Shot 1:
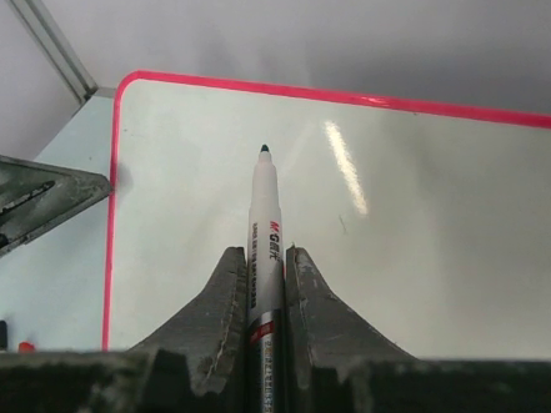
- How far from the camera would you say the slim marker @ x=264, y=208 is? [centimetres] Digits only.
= 15.2
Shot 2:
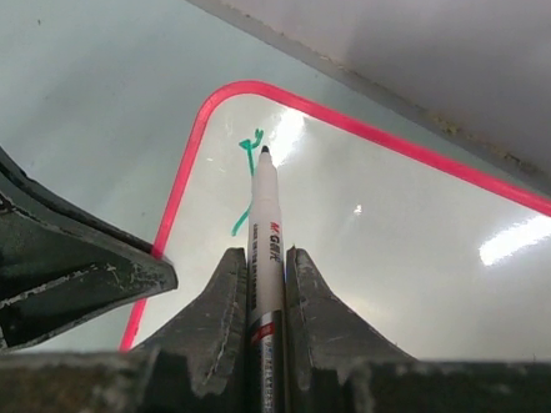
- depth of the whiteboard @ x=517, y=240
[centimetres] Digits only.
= 23.1
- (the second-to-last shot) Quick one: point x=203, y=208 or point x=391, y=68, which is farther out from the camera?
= point x=391, y=68
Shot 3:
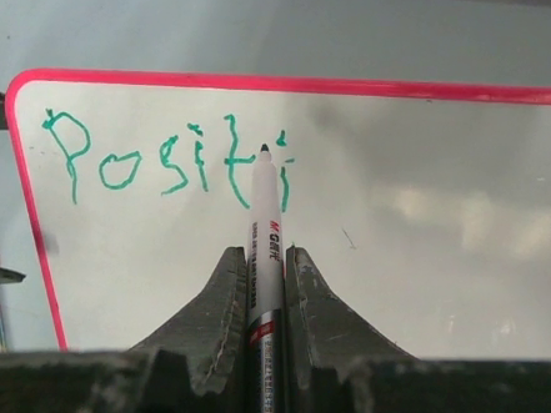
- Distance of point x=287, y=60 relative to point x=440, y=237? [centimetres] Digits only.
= 34.7
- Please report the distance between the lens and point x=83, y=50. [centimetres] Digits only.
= 60.7
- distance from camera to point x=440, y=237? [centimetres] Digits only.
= 22.4
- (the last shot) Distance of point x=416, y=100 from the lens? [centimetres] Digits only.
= 20.4
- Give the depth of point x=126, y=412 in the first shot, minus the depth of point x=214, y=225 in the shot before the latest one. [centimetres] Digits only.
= -21.9
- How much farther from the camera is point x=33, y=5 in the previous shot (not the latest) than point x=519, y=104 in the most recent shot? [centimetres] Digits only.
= 35.1
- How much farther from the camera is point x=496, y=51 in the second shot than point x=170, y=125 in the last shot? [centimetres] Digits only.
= 21.3
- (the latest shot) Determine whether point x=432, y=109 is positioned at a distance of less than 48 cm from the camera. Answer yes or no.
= Yes
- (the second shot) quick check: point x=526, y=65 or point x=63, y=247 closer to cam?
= point x=63, y=247
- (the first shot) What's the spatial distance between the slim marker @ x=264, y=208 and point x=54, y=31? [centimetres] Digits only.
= 74.9
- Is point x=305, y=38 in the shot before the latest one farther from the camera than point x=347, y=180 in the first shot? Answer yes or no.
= Yes
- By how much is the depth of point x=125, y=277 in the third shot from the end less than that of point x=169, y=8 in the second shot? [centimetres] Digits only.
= 17.8
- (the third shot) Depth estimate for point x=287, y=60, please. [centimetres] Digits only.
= 52.8
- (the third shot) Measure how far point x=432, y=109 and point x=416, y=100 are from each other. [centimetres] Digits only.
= 0.7
